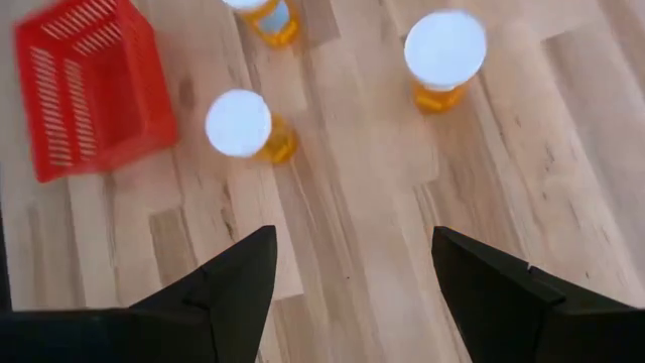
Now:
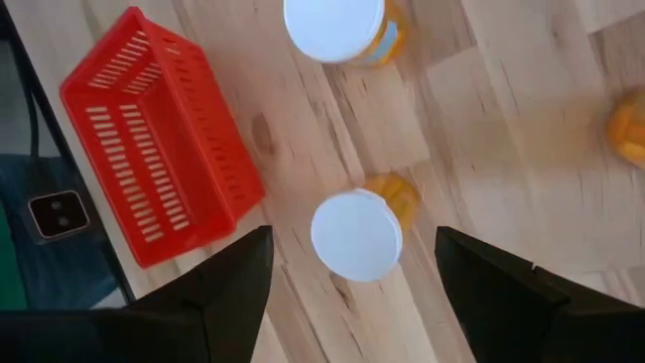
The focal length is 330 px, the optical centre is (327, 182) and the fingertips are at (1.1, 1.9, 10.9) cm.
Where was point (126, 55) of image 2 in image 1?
[87, 12]
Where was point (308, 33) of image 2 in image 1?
out of view
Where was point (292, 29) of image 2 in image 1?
out of view
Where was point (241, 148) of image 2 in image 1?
[166, 100]
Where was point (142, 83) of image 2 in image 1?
[92, 46]
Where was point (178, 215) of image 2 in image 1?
[89, 150]
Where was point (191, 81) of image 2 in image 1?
[138, 39]
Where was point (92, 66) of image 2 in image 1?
[53, 11]
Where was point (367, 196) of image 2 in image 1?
[250, 92]
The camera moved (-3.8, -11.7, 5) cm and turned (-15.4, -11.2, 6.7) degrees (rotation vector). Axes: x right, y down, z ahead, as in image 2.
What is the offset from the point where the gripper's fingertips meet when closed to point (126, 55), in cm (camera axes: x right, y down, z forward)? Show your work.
In image 1: (87, 12)
Lens distortion: small
Corrected for the turn = (87, 12) rotated by (15.4, 11.2, -6.7) degrees = (120, -58)
Parallax in y = -58 - 55 = -113 px
Pixels from centre = -58 - 182 = -240 px
Depth = (focal length * move down - pixels from centre * move ahead) / parallax = (330 * (-11.7) - (-240) * 5) / (-113) = (-3861 - (-1200)) / (-113) = -2661 / (-113) = 23.5 cm
Right of the camera ≈ -14.6 cm
Down from the camera ≈ -9.1 cm
From the fingertips = (right, down, depth) - fingertips = (-14.6, -9.1, 23.5) - (1.1, 1.9, 10.9) = (-15.7, -11.0, 12.6) cm
Between the fingers? no
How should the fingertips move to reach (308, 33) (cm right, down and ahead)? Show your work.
In image 1: out of view, so can't triangulate
Estimated depth ≈ 14.4 cm
Right of the camera = (x - centre x) * depth / focal length = (308 - 327) * 14.4 / 330 = -0.8 cm
Down from the camera = (y - centre y) * depth / focal length = (33 - 182) * 14.4 / 330 = -6.5 cm
From the fingertips = (right, down, depth) - fingertips = (-0.8, -6.5, 14.4) - (1.1, 1.9, 10.9) = (-1.9, -8.4, 3.5) cm
Between the fingers? no
